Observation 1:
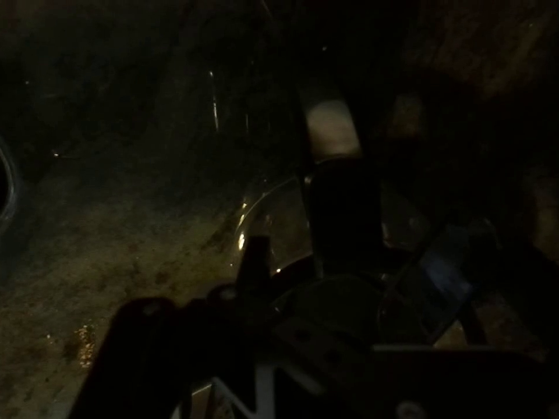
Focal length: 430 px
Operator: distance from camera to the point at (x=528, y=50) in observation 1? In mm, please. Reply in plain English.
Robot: The depth of the point at (x=528, y=50) in observation 1 is 304 millimeters.
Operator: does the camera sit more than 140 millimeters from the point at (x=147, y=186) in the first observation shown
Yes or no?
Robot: yes
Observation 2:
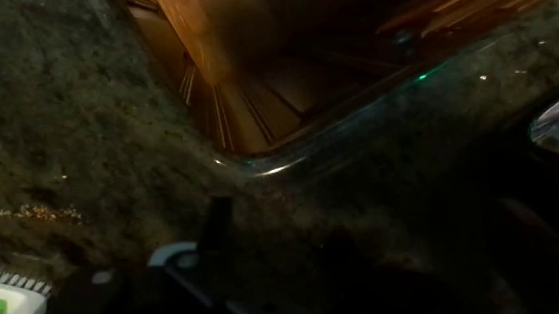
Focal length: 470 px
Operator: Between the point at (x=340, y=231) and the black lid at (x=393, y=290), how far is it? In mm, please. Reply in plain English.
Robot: Measured point to point, the black lid at (x=393, y=290) and the point at (x=340, y=231) are 80 millimeters apart.
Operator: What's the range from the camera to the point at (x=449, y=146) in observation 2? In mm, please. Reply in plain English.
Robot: The point at (x=449, y=146) in observation 2 sits 393 millimeters from the camera.
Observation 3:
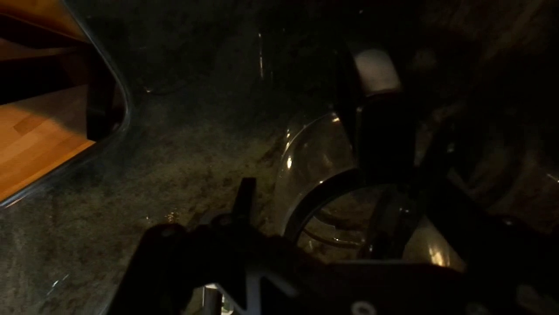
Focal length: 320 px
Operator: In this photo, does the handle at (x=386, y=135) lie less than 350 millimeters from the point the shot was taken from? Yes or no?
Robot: yes
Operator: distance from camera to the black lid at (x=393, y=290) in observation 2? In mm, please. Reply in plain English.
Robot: Along the camera's viewing axis, the black lid at (x=393, y=290) in observation 2 is 425 millimeters out.
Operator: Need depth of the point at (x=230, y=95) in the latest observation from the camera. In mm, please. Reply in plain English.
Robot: The z-distance from the camera to the point at (x=230, y=95) in the latest observation is 328 millimeters.
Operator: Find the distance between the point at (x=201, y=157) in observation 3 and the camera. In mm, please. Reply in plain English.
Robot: The z-distance from the camera to the point at (x=201, y=157) in observation 3 is 355 millimeters.
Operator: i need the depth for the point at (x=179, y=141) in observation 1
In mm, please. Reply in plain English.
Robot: The point at (x=179, y=141) in observation 1 has a depth from the camera of 324 millimeters.
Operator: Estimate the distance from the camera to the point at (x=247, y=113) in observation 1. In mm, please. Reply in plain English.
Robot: Looking through the camera, the point at (x=247, y=113) in observation 1 is about 318 millimeters away.
